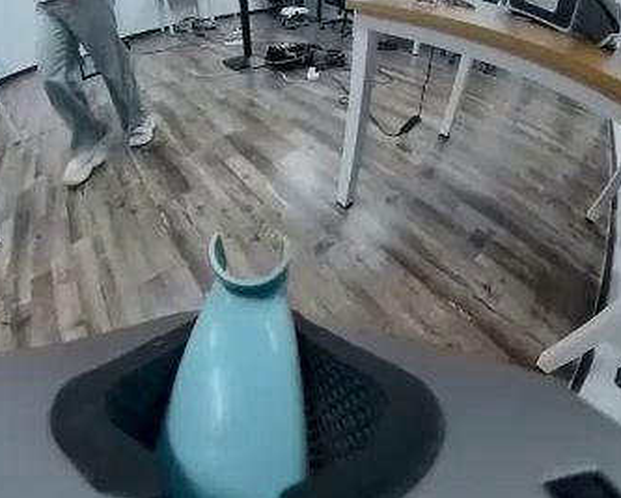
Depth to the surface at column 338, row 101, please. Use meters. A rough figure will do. 1.8
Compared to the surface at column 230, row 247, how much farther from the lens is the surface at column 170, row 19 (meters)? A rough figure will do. 2.1
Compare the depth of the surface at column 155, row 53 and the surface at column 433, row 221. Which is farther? surface at column 155, row 53
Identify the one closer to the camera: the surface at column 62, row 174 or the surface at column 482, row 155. surface at column 62, row 174
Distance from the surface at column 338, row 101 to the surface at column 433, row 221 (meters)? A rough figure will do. 1.1
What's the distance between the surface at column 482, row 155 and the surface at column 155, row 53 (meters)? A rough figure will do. 3.6
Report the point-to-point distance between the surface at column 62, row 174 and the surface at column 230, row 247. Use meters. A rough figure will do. 1.2
